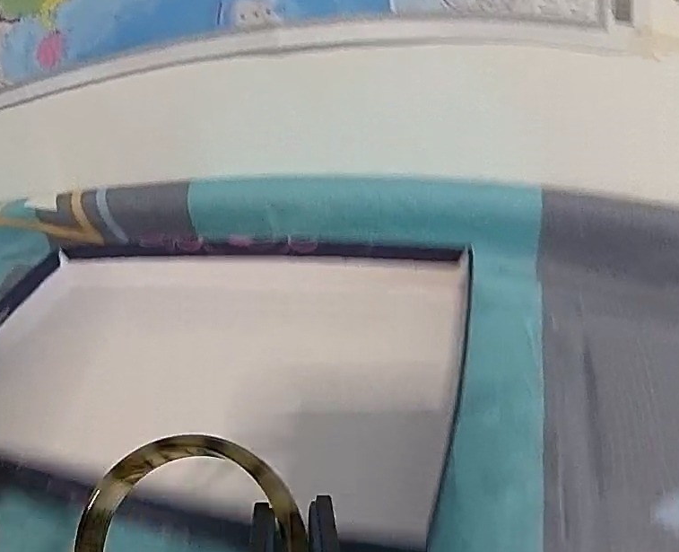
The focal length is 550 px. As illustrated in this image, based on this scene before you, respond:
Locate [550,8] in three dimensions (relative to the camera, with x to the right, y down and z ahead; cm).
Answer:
(13.0, -16.9, 29.4)

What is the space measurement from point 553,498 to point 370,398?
3.82 inches

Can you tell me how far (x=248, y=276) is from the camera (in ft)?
1.126

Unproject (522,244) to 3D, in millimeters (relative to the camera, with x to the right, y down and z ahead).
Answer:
(121, -24, 353)

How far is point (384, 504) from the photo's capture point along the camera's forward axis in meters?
0.203

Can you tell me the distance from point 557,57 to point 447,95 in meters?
0.077

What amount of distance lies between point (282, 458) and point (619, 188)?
0.907 ft

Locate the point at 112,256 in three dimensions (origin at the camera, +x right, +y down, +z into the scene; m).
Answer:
(-0.160, -0.018, 0.369)

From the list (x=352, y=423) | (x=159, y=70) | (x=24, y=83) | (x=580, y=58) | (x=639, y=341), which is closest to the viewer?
(x=352, y=423)

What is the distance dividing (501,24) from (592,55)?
0.059 meters

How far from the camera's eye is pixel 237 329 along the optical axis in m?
0.309

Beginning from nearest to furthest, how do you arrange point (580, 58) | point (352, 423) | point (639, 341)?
point (352, 423) → point (639, 341) → point (580, 58)

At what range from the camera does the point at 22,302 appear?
34.3cm

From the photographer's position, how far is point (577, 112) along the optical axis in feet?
1.052

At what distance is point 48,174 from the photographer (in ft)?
1.493

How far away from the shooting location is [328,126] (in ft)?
1.225

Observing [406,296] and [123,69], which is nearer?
[406,296]

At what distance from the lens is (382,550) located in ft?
0.528

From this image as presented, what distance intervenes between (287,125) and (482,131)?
13.3 cm

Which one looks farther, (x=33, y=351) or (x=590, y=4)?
(x=33, y=351)

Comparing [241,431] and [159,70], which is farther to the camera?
[159,70]

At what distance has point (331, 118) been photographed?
37.0 cm

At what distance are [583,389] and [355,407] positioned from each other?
11.2 cm
